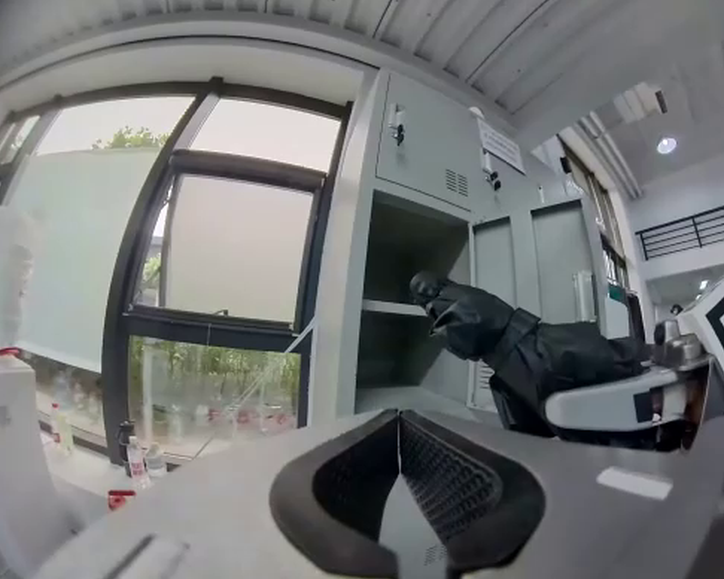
Determine whether the point seen at <519, 341> or point <551, 313> is closer to the camera. the point seen at <519, 341>
how far away is point <358, 98> from the camera in this shot roughly 1162 mm
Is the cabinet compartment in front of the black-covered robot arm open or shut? Open
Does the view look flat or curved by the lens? Curved, like a fisheye view
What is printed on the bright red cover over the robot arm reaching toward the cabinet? The cover is black, not red
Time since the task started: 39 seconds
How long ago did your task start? 39 seconds ago
